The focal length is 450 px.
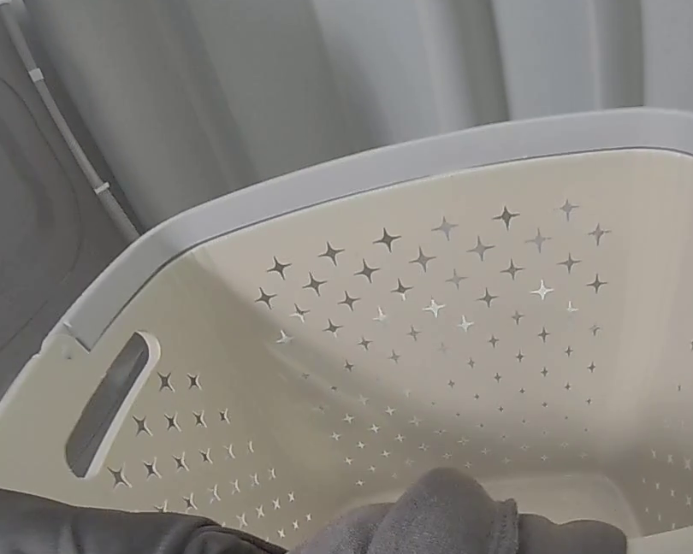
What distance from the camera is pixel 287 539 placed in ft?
1.202

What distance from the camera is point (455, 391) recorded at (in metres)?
0.369

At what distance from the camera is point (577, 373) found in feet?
1.093

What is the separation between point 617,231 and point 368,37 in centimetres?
43.1

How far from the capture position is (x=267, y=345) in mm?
367

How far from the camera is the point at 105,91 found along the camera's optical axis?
22.83 inches

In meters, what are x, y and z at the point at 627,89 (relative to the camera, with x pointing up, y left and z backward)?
(0.259, -0.339, -0.508)

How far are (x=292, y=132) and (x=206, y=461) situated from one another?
461mm

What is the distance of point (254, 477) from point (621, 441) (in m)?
0.336

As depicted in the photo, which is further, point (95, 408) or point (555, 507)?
point (555, 507)

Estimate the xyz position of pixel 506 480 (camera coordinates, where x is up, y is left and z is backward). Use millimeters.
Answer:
(-202, -167, -404)

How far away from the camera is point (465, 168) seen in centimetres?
28.6

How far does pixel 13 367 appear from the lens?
1.183 feet

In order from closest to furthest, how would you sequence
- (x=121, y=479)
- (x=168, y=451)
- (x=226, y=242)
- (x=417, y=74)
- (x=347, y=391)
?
(x=121, y=479), (x=168, y=451), (x=226, y=242), (x=347, y=391), (x=417, y=74)

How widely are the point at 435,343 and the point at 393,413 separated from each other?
91 millimetres

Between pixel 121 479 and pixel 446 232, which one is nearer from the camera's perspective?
pixel 121 479

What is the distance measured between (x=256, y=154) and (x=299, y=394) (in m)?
0.363

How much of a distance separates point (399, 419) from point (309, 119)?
43.2 cm

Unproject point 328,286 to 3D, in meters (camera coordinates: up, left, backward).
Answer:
(-0.007, 0.013, -0.340)

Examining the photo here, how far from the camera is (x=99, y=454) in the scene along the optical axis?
229mm

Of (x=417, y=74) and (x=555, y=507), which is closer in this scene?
(x=555, y=507)

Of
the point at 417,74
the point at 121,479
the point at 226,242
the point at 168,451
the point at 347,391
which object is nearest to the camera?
the point at 121,479

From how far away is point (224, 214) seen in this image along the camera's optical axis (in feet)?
1.063
